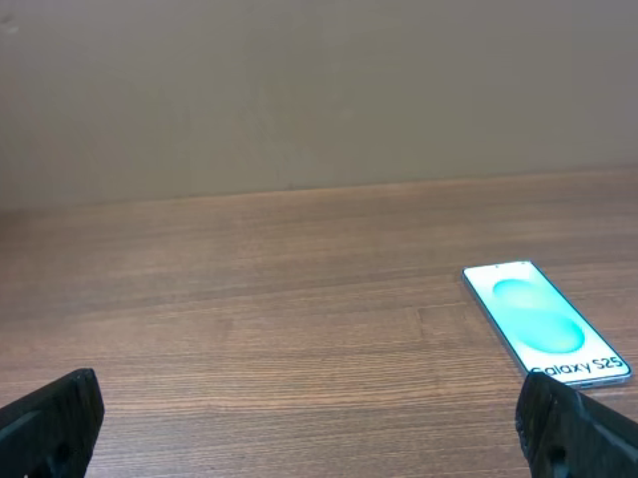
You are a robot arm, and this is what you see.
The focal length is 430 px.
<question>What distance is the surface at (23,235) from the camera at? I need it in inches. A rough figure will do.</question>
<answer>22 inches or so.</answer>
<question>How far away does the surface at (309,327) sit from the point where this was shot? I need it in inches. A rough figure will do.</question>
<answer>I'd say 14 inches.</answer>
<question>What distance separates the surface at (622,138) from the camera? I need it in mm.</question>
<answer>Its depth is about 590 millimeters.</answer>
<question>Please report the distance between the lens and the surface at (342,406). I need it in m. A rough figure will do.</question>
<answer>Close to 0.29 meters.</answer>
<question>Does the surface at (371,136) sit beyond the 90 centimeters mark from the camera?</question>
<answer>nope</answer>
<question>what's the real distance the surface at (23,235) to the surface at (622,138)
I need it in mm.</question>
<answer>About 815 millimeters apart.</answer>
